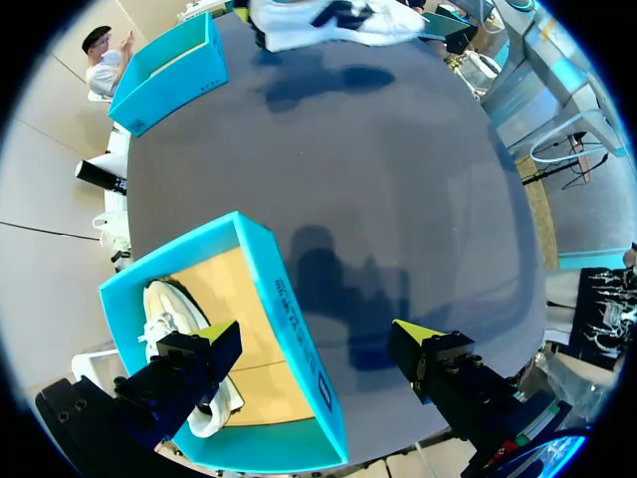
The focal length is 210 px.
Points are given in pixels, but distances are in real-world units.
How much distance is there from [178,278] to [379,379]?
1.376 feet

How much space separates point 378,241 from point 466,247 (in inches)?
7.43

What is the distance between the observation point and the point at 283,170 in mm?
350

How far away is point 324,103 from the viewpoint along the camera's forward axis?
362 millimetres

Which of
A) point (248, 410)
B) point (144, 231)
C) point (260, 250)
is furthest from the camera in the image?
point (144, 231)

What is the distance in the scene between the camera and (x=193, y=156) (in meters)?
0.357

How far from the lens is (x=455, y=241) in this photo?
1.104 ft

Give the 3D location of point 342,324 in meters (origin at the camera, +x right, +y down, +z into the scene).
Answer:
(0.043, 0.133, 0.328)

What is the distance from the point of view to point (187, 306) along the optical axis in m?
0.298

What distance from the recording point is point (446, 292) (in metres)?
0.329

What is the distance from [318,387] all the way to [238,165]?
38.3 centimetres

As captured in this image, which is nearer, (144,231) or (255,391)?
(255,391)

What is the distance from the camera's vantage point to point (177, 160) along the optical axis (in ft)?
1.171

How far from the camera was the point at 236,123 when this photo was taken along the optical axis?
361 millimetres

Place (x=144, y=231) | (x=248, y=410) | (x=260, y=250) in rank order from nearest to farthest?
(x=260, y=250) → (x=248, y=410) → (x=144, y=231)

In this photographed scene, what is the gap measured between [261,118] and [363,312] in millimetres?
414

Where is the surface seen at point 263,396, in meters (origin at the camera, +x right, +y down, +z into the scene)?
(-0.102, 0.291, 0.313)

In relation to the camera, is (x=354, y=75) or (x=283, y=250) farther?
(x=354, y=75)

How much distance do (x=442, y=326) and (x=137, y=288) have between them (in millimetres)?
565

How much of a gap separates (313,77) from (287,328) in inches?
19.54

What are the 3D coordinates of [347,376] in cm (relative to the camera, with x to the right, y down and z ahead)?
(5.5, 23.8, 31.9)

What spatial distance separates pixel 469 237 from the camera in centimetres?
33.7
